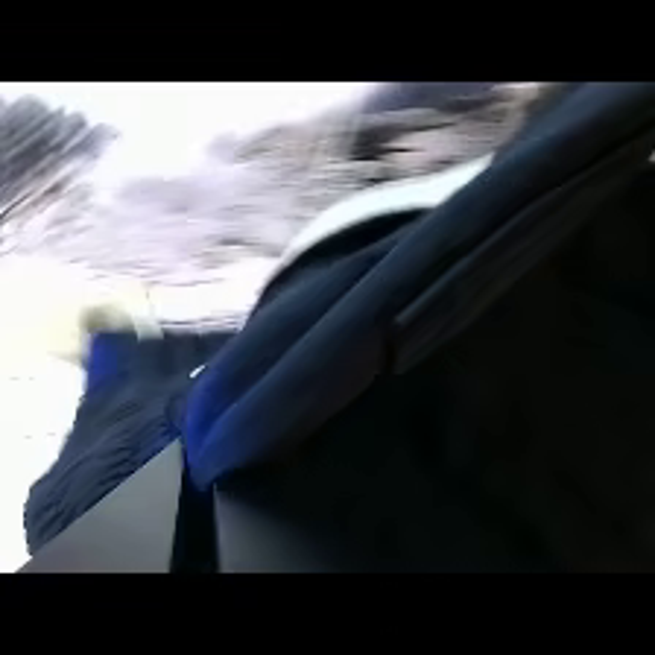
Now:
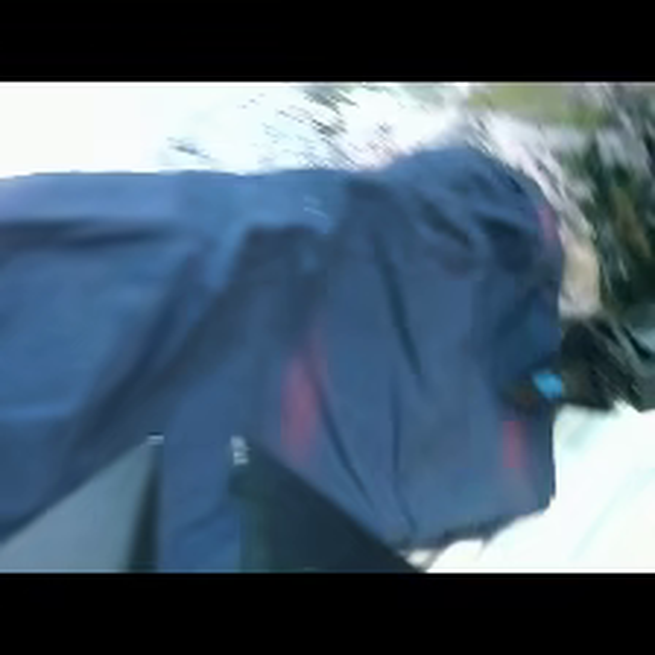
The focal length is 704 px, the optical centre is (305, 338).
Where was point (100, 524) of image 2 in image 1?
on the gripper
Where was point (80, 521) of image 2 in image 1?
on the gripper
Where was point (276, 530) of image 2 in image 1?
on the gripper
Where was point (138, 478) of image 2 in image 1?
on the gripper
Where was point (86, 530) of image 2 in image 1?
on the gripper
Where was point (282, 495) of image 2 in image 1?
on the gripper
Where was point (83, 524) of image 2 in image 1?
on the gripper
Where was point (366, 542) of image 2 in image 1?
on the gripper
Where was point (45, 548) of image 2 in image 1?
on the gripper
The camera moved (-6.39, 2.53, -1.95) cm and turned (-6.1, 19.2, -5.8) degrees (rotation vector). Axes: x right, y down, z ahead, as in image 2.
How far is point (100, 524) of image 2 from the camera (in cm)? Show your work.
Match in image 1: it moves with the camera, so can't triangulate
Estimated depth ≈ 11.2 cm
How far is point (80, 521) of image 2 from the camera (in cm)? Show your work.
Match in image 1: it moves with the camera, so can't triangulate
Estimated depth ≈ 11.3 cm
